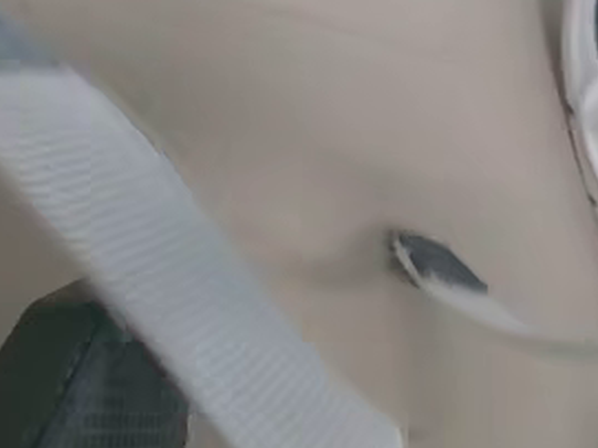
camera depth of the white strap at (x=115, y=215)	3.1 inches
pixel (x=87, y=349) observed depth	2.9 inches
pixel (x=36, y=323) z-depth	3.0 inches
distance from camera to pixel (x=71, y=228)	3.1 inches
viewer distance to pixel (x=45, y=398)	2.7 inches
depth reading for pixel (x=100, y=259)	3.1 inches
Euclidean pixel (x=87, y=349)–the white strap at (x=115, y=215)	0.5 inches
